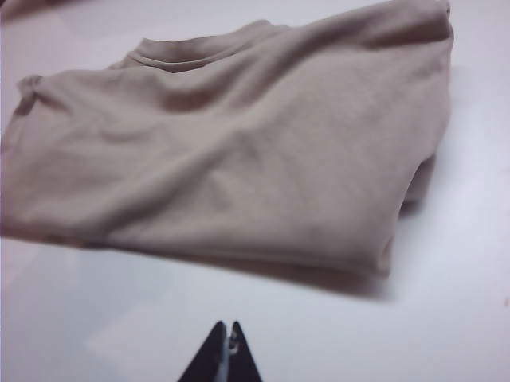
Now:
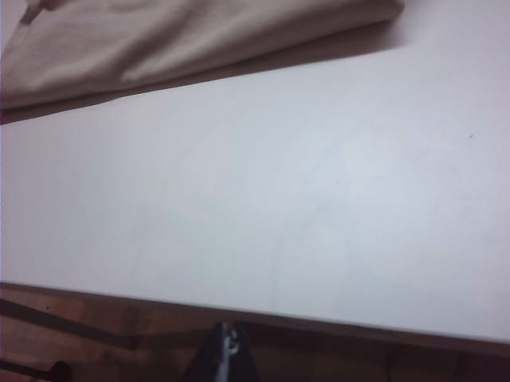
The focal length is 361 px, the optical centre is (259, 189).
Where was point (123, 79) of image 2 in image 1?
[110, 237]
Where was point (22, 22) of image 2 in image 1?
[16, 114]
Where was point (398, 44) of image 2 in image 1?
[383, 301]
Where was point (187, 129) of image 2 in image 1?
[169, 329]
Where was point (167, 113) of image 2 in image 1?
[151, 296]
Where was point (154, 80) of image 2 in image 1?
[140, 247]
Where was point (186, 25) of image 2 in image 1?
[173, 199]
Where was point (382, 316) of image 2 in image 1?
out of view
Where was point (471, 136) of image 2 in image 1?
out of view
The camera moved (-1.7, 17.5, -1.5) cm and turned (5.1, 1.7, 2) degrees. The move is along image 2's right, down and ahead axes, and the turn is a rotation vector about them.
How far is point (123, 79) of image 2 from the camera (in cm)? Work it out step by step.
Match in image 1: (110, 237)
Lens distortion: small
Corrected for the turn = (110, 237) rotated by (-5.1, -1.7, -2) degrees = (97, 277)
Disparity in y = 277 − 79 = 198 px
Pixels from centre = 277 − 189 = 88 px
Depth = (focal length × move down − pixels from centre × move ahead) ÷ disparity = (361 × 17.5 − 88 × (-1.5)) ÷ 198 = (6317.5 − (-132)) ÷ 198 = 6449.5 ÷ 198 = 32.6 cm
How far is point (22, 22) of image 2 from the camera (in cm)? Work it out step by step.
Match in image 1: (16, 114)
Lens distortion: small
Corrected for the turn = (16, 114) rotated by (-5.1, -1.7, -2) degrees = (2, 155)
Disparity in y = 155 − 22 = 133 px
Pixels from centre = 155 − 189 = -34 px
Depth = (focal length × move down − pixels from centre × move ahead) ÷ disparity = (361 × 17.5 − (-34) × (-1.5)) ÷ 133 = (6317.5 − 51) ÷ 133 = 6266.5 ÷ 133 = 47.1 cm
